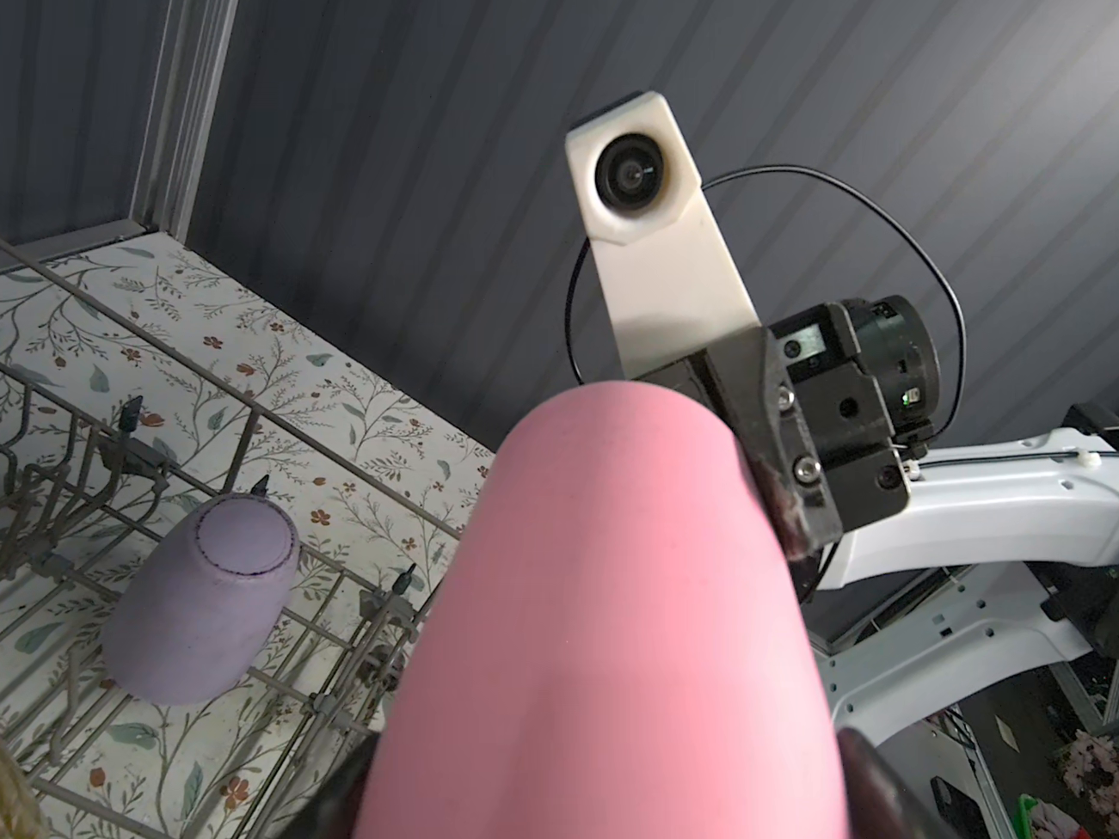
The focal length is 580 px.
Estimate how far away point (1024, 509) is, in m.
0.307
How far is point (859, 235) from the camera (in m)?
0.581
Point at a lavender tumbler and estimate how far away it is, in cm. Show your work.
Location: (198, 610)
Opposite edges: (141, 697), (271, 502)
Size in the image = sqrt((271 - 141)^2 + (697 - 502)^2) = 234 px
Actual size ≈ 11.9 cm
Distance = focal length * actual size / size in the image = 580 * 11.9 / 234 = 29.5 cm
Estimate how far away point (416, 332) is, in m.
0.697
